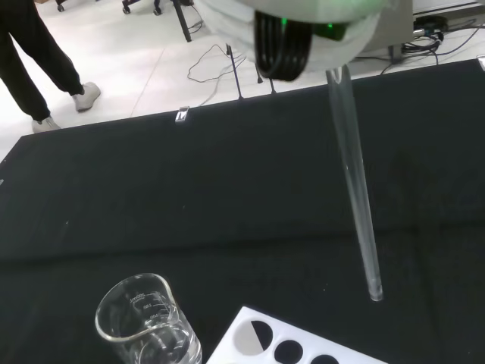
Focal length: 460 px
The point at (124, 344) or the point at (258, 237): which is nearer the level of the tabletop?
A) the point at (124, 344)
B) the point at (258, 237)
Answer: B) the point at (258, 237)
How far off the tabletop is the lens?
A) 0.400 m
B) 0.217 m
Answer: A) 0.400 m
